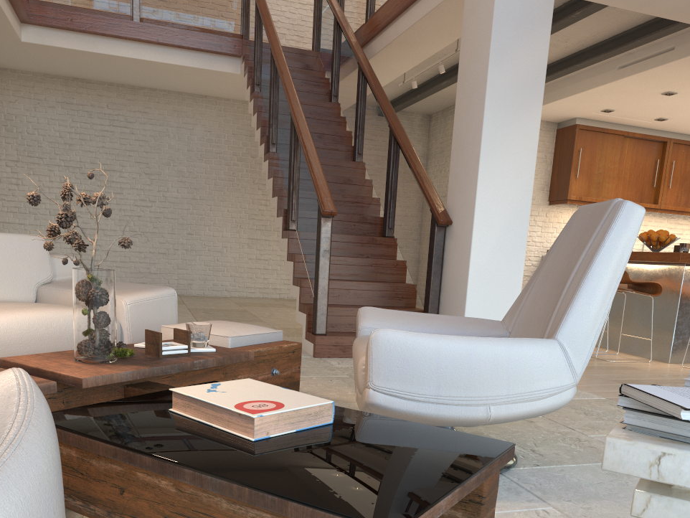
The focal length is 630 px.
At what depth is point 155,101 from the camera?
9.43 meters

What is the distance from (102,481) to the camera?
1298mm

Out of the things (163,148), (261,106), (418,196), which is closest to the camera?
(418,196)

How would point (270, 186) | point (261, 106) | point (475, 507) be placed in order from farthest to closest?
point (261, 106) → point (270, 186) → point (475, 507)

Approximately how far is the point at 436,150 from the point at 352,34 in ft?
11.5

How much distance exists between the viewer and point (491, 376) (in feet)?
6.32

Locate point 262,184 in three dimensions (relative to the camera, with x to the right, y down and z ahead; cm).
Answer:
(-124, -109, 990)

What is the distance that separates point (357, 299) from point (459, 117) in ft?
5.08

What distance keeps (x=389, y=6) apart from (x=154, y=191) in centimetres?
441

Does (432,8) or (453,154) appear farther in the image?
(432,8)

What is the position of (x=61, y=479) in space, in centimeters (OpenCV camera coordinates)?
(-38, 29, 79)

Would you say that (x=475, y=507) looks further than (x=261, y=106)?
No

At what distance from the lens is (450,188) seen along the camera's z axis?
15.9ft

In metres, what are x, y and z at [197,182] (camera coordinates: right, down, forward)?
(-2.17, -1.09, 9.61)

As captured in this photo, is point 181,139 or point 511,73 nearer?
point 511,73

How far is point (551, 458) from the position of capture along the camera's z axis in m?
2.39

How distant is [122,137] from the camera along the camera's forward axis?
9.29 metres

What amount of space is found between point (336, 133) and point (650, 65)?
3.31 m

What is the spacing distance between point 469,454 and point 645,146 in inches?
377

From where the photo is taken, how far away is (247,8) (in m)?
8.29

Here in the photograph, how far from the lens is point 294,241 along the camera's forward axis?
5.47 m

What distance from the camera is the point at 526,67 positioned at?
4.55m

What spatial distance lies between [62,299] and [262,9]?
15.6ft
